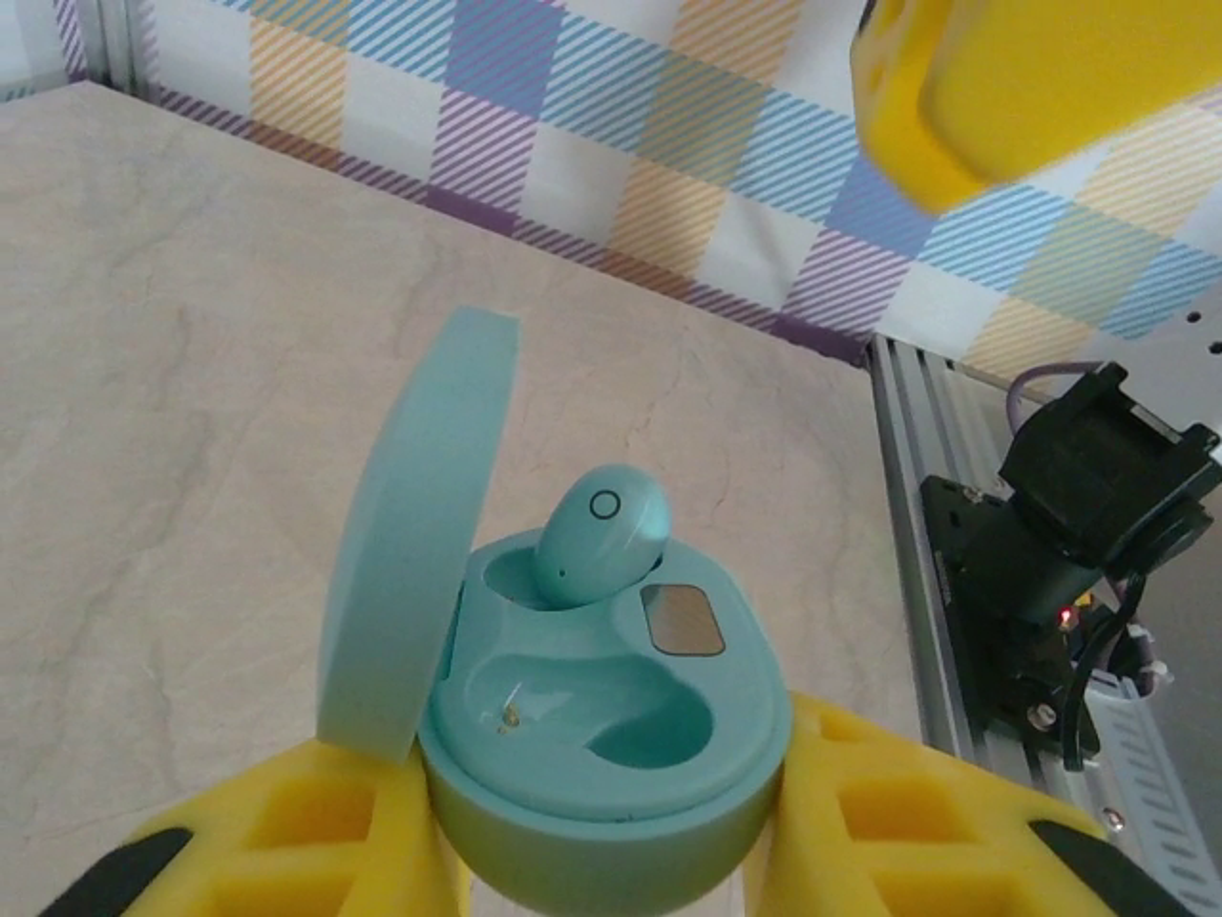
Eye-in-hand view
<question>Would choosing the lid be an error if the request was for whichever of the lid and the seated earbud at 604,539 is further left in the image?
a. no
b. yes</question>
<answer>a</answer>
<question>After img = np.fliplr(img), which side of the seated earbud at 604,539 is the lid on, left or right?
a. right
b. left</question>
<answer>a</answer>
